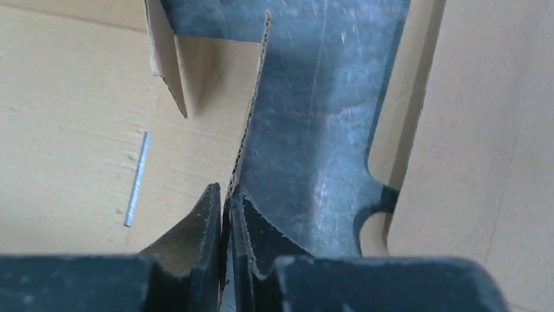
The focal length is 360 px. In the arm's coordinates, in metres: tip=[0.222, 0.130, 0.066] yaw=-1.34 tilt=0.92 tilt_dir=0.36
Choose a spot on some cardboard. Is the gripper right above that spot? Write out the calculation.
Cardboard: pixel (490, 207)
Going straight down, the gripper lands at: (243, 181)
Offset right in the picture ≈ 0.131 m
Offset up in the picture ≈ -0.011 m
Picture right, in the arm's axes = (cos(yaw), sin(yaw)) = (cos(-1.34), sin(-1.34)) = (0.229, -0.973)
Picture up, in the arm's axes = (-sin(yaw), cos(yaw)) = (0.973, 0.229)
Move = offset right * picture right + offset up * picture up = 0.131 * (0.229, -0.973) + (-0.011) * (0.973, 0.229) = (0.019, -0.130) m
Target = tip + move = (0.222, 0.130) + (0.019, -0.130) = (0.241, 0.000) m
Length of the move = sqrt(0.019^2 + (-0.130)^2) = 0.131 m
Lined up (within 0.02 m)? 0.131 >= 0.02, so no
